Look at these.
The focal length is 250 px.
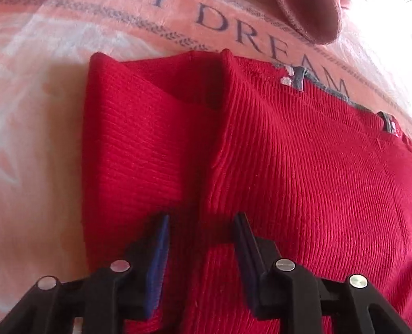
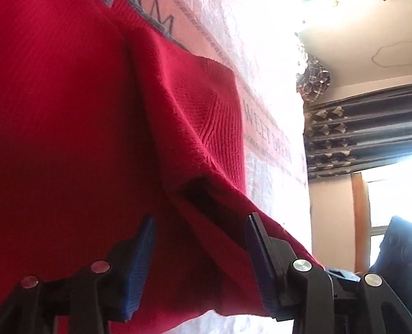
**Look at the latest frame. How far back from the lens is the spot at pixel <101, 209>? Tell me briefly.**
The depth is 14.0 cm.

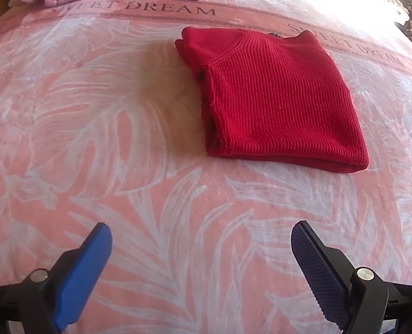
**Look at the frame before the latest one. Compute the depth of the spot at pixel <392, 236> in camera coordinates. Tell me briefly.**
Roughly 18.0 cm.

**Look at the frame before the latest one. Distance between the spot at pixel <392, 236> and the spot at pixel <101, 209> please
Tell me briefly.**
Roughly 24.8 cm.

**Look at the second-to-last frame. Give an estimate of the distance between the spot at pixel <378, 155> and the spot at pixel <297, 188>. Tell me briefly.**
That's roughly 214.6 cm.

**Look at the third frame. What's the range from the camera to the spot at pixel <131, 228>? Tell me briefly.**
Estimated at 21.1 cm.

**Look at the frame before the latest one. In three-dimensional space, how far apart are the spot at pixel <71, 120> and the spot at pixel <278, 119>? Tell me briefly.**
That's roughly 62.0 cm.

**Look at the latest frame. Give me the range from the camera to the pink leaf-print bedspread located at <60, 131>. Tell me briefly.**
Roughly 25.3 cm.

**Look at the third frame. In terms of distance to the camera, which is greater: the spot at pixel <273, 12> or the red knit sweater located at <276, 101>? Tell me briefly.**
It would be the spot at pixel <273, 12>.

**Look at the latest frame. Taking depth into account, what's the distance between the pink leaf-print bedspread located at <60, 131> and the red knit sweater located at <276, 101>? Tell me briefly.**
Looks like 26.1 cm.

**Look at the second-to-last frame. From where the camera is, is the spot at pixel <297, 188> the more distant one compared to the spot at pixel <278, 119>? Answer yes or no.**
yes

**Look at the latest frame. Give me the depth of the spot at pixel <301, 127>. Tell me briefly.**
Looks like 27.1 cm.

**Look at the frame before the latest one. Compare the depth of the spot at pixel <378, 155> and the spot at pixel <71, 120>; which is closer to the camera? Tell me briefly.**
Going with the spot at pixel <71, 120>.

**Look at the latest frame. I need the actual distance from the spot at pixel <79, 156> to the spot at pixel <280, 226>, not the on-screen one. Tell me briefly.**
Close to 22.0 cm.

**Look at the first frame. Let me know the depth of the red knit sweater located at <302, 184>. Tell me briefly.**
Somewhere near 14.2 cm.

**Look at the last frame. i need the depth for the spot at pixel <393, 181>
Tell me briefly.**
Maybe 28.1 cm.

